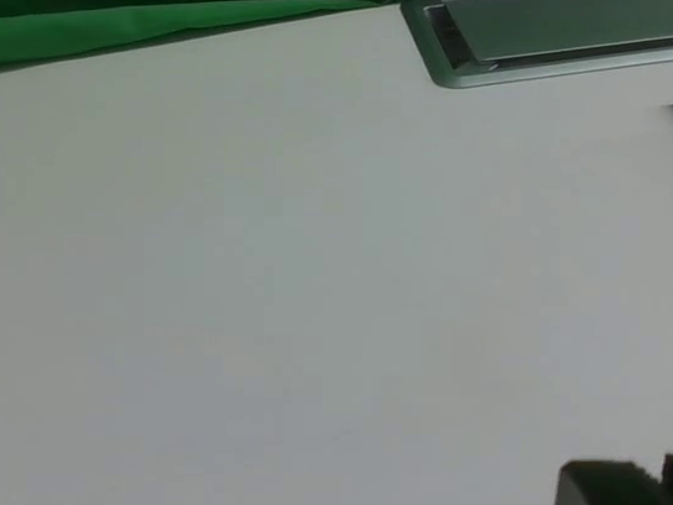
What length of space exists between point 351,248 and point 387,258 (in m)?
0.016

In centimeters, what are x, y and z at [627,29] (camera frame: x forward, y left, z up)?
(55.9, -14.0, 10.8)

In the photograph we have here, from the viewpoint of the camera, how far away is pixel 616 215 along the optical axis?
42.4 centimetres

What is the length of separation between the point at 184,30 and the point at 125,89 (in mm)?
63

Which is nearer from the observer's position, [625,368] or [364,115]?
[625,368]

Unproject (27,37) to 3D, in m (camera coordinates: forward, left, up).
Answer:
(0.575, 0.162, 0.113)

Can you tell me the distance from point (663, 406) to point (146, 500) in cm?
15.5

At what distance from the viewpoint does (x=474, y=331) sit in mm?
375

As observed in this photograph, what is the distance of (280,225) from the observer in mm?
438

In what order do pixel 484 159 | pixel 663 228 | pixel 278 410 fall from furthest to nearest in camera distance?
pixel 484 159, pixel 663 228, pixel 278 410

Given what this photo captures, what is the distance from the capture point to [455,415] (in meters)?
0.344

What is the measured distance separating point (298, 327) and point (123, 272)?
7.9 cm

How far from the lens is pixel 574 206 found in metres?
0.432

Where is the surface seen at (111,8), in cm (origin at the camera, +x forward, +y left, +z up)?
(58.1, 11.8, 12.9)

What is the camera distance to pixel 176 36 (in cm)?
59.6

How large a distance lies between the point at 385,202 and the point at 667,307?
117mm

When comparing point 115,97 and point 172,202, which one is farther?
point 115,97

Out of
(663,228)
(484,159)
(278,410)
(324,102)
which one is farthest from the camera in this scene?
(324,102)

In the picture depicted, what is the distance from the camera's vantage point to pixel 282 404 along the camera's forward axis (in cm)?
35.4

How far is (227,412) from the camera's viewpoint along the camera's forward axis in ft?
1.155

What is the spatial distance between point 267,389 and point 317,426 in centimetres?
2.4

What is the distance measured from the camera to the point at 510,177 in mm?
452
